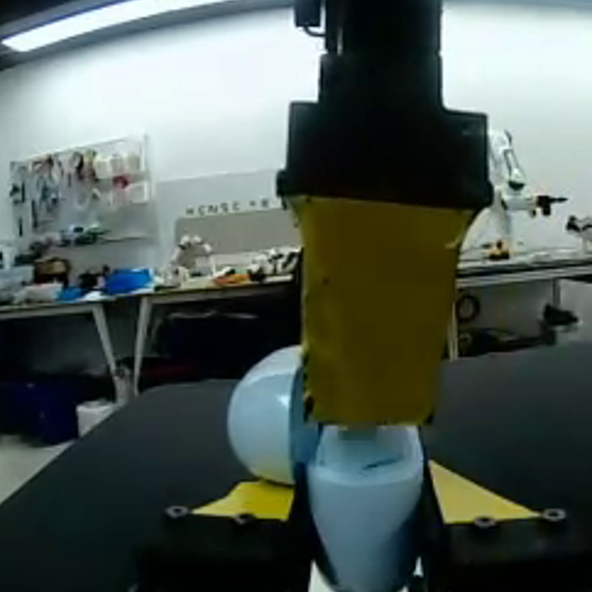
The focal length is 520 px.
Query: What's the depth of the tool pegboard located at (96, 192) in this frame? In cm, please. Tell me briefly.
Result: Somewhere near 302.2 cm.
